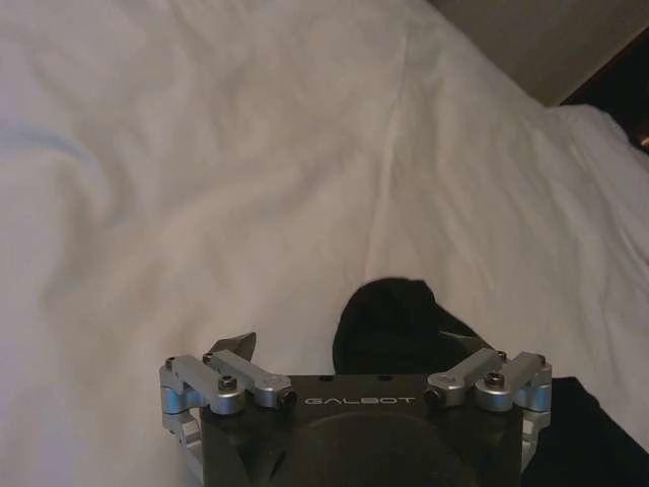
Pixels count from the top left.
depth reading for the spot at pixel 63,356 (m) = 0.176
the spot at pixel 101,237 camera depth (m) = 0.227
d_depth(the spot at pixel 424,37, the spot at pixel 407,54) (m) = 0.152
range to the spot at pixel 251,221 (m) = 0.293
the spot at pixel 273,66 depth value (m) = 0.438
range to the spot at pixel 137,143 (m) = 0.277
range the spot at pixel 273,66 to the spot at pixel 137,143 (m) = 0.218
